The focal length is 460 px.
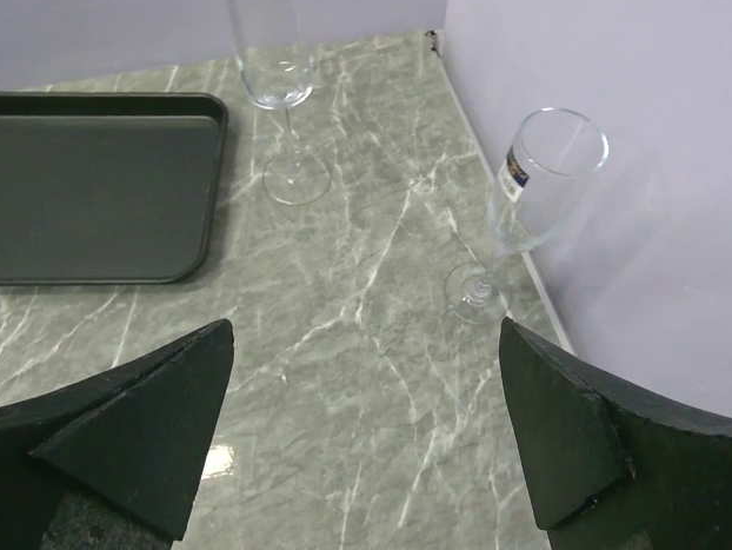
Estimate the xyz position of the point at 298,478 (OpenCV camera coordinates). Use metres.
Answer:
(-0.056, 0.169, 0.384)

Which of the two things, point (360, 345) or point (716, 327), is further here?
point (360, 345)

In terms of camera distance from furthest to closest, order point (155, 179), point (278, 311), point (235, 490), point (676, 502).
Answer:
1. point (155, 179)
2. point (278, 311)
3. point (235, 490)
4. point (676, 502)

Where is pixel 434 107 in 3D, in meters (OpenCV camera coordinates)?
(0.084, -0.204, 0.561)

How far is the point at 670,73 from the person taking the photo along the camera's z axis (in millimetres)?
289

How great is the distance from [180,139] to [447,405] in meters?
0.413

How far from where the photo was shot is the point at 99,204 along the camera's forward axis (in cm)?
49.6

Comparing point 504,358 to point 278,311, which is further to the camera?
point 278,311

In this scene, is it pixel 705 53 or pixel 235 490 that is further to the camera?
pixel 235 490

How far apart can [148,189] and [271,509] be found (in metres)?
0.349

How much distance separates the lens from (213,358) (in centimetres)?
13.4

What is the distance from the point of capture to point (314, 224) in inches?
19.22

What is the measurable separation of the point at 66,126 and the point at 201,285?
0.273 metres

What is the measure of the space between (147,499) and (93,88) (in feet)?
2.016

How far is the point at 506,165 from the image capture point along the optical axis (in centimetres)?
27.7

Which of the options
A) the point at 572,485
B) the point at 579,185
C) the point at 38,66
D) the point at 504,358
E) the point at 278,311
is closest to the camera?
the point at 572,485

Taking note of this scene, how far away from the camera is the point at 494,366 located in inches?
16.72

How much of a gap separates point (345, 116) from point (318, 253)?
7.40 inches

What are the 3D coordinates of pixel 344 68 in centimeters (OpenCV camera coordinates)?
(-2.8, -26.2, 58.8)

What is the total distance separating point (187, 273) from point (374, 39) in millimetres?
398

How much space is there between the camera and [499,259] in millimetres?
473

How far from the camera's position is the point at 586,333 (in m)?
0.441

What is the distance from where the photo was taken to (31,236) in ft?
1.570
